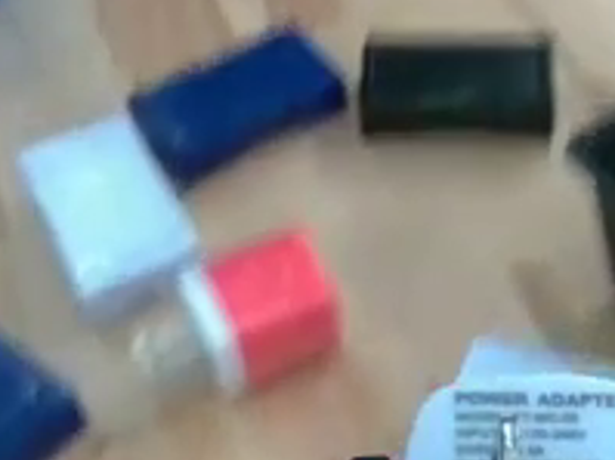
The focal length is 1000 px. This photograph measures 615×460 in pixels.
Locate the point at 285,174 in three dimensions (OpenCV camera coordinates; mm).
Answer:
(-5, -17, 322)

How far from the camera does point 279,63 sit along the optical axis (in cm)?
33.5

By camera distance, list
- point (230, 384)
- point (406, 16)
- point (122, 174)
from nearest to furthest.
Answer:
1. point (230, 384)
2. point (122, 174)
3. point (406, 16)

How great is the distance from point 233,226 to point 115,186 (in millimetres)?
35

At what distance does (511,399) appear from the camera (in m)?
0.097

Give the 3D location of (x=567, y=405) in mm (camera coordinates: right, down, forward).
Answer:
(26, 17, 96)

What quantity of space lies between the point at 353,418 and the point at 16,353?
0.087 m

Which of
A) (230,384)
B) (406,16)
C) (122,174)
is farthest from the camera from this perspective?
(406,16)

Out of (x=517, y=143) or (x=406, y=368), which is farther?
(x=517, y=143)

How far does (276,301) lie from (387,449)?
4.7 cm

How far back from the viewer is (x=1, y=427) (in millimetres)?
253

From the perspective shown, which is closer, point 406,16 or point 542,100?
point 542,100

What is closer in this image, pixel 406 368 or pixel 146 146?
pixel 406 368

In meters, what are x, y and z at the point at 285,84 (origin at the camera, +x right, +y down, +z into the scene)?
(-0.005, -0.045, 0.328)

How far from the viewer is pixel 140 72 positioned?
1.198 feet

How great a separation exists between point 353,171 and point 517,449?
0.230m

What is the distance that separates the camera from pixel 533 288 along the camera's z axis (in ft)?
0.917

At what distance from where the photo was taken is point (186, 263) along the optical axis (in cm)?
28.9

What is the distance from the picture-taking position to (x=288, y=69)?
1.091 ft

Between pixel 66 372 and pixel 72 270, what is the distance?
28mm

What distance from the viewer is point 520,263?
0.939 ft

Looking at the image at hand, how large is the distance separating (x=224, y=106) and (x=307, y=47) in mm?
36

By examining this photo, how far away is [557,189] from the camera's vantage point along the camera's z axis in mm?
304
